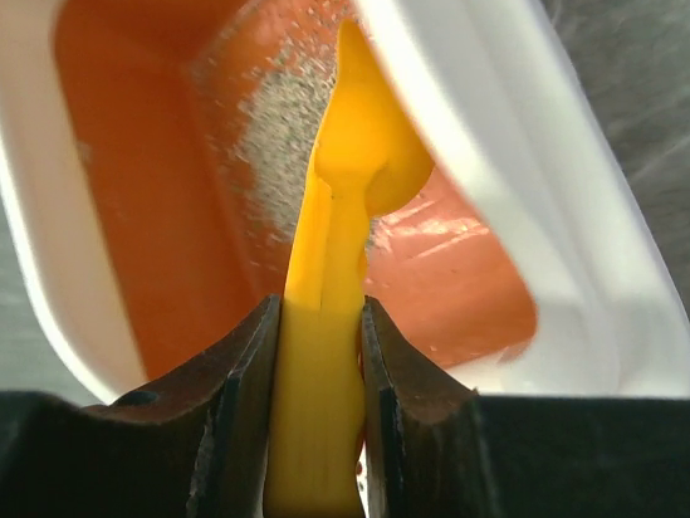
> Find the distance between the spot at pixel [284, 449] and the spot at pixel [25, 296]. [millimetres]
about 594 millimetres
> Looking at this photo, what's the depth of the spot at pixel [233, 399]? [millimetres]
about 78 millimetres
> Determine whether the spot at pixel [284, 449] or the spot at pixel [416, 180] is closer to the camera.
the spot at pixel [284, 449]
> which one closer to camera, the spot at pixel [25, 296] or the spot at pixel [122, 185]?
the spot at pixel [122, 185]
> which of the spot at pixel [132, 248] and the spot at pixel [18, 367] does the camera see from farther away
the spot at pixel [18, 367]
